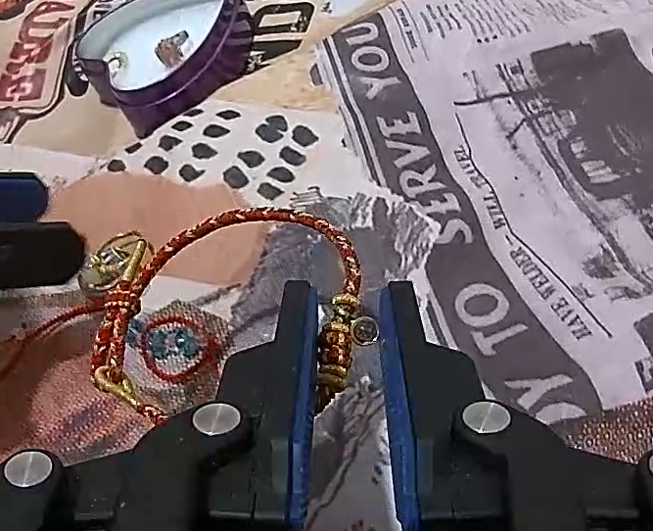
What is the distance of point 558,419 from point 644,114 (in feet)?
0.49

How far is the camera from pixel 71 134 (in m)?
0.32

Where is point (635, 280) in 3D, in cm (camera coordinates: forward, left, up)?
(16.9, -9.4, -0.8)

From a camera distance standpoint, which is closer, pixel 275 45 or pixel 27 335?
pixel 27 335

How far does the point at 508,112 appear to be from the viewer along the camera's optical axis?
23.0 centimetres

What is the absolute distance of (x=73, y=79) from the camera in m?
0.35

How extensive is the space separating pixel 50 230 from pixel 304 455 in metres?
0.11

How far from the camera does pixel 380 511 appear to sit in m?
0.12

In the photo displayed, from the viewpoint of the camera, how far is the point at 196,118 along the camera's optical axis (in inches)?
9.39

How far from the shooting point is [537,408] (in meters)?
0.14

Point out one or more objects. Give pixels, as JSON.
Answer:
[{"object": "red-gold braided bracelet", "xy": [259, 236]}, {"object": "thin red cord charm", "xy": [114, 333]}]

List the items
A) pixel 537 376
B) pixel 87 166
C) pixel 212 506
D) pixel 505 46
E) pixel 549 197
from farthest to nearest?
pixel 87 166 > pixel 505 46 > pixel 549 197 > pixel 537 376 > pixel 212 506

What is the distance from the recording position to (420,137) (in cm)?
22.0

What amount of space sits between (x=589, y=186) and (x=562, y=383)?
0.09 meters

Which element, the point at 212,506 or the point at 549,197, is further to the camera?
the point at 549,197

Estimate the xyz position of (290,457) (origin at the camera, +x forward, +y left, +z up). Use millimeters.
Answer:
(82, 5, -27)

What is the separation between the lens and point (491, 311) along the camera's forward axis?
16.9 centimetres

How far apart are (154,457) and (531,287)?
0.423 ft
